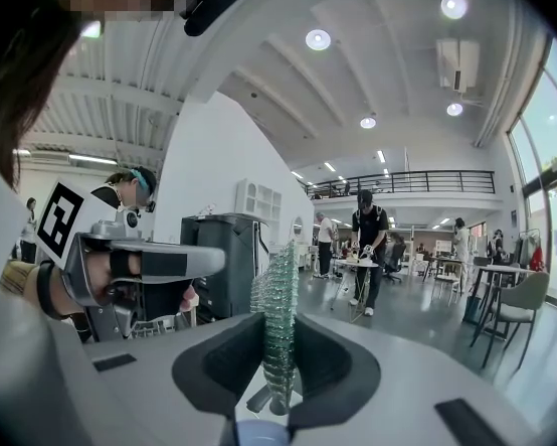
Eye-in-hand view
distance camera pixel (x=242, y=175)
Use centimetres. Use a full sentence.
Pixel (x=242, y=175) has a depth from the camera of 277 cm.
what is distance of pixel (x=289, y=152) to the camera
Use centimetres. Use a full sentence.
The camera sees pixel (x=289, y=152) at a depth of 695 cm.
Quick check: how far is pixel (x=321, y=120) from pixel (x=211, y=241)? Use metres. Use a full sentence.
Pixel (x=321, y=120) and pixel (x=211, y=241) sit about 6.29 m from each other.
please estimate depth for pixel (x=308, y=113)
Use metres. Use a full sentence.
The range from the camera to pixel (x=308, y=113) is 5.13 m.
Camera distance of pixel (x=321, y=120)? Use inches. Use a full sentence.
Pixel (x=321, y=120) lies at roughly 211 in from the camera.
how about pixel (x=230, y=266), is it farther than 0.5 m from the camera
Yes
